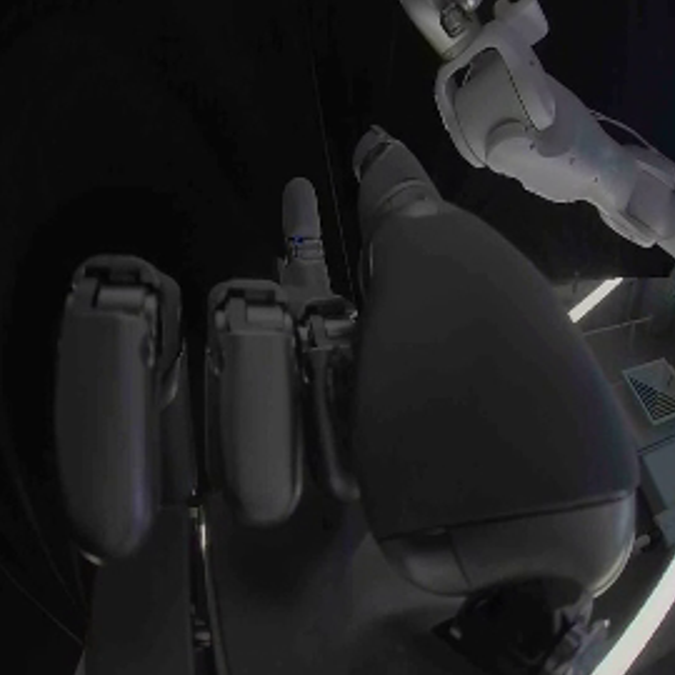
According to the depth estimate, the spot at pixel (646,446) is 1.82 meters from the camera.
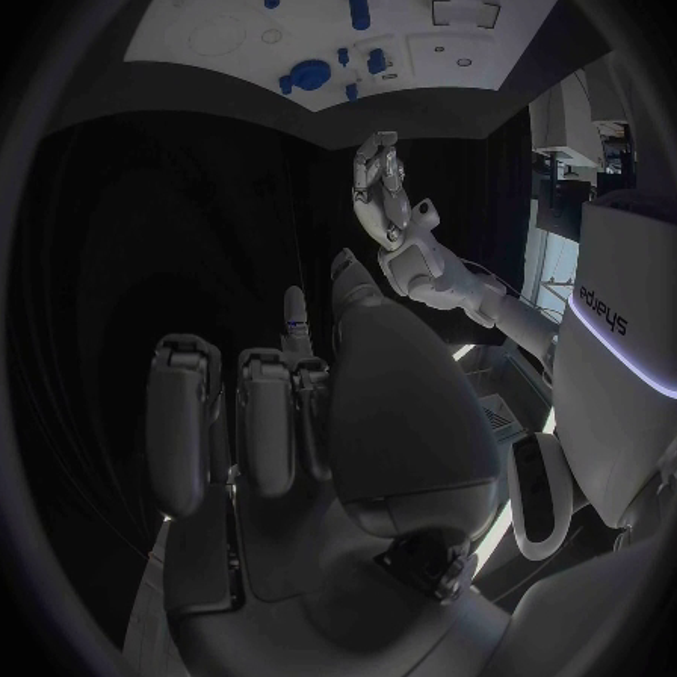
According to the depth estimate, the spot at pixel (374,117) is 0.40 meters from the camera.
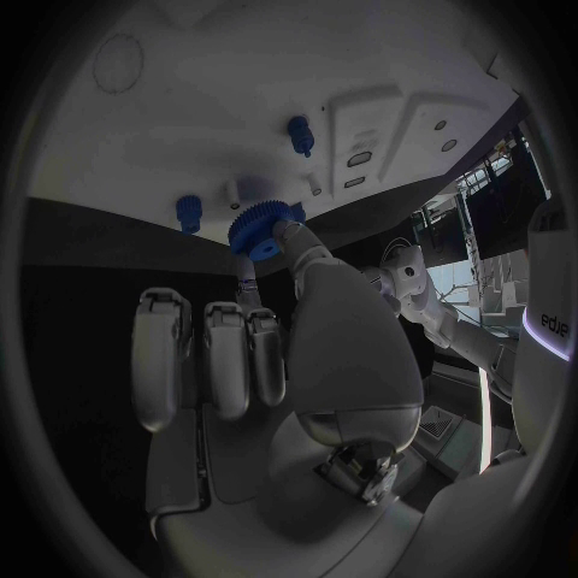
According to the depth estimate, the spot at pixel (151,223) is 0.11 meters from the camera.
